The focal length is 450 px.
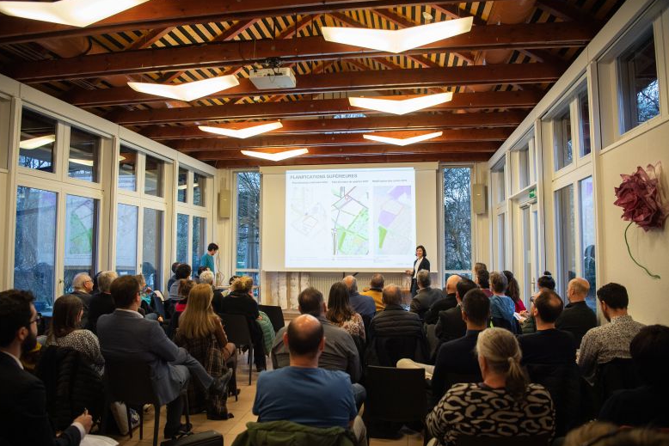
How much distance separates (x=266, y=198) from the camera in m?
9.91

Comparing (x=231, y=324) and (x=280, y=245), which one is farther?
(x=280, y=245)

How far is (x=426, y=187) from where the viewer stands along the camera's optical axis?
368 inches

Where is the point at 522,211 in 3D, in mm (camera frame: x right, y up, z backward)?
(3174, 190, -7646)

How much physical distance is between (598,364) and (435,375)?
3.33ft

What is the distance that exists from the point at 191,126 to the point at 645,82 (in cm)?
647

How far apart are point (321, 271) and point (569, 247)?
5.43m

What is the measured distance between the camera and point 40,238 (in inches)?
230

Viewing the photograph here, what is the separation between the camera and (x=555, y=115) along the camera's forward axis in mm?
5947

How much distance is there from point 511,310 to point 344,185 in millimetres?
5799

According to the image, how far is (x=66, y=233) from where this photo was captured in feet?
20.8

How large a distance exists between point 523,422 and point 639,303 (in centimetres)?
253

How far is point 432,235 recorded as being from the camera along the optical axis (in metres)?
9.21

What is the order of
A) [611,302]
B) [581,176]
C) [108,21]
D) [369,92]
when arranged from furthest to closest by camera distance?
1. [369,92]
2. [581,176]
3. [108,21]
4. [611,302]

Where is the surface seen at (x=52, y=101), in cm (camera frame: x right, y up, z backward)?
(-363, 156, -578)

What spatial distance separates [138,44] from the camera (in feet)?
17.9

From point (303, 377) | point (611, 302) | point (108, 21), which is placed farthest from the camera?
point (108, 21)

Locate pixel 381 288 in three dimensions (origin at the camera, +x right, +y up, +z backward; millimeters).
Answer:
(543, -758, -5237)

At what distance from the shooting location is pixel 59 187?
20.1ft

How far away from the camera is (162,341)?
2.90 meters

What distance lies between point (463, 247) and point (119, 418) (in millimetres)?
8063

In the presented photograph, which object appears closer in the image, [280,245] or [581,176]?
[581,176]

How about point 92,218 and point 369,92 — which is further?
point 369,92
